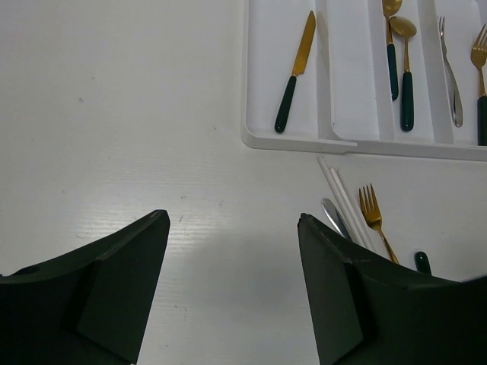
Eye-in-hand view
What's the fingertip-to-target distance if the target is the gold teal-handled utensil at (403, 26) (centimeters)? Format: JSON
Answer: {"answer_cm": 44}
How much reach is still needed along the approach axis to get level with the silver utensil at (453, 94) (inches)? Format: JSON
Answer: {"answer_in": 11}
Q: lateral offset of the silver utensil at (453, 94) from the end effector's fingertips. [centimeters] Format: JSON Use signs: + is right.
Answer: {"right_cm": 30}
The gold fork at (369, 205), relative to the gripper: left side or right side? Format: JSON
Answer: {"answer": "right"}
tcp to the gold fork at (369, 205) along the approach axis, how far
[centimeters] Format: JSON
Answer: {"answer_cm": 14}
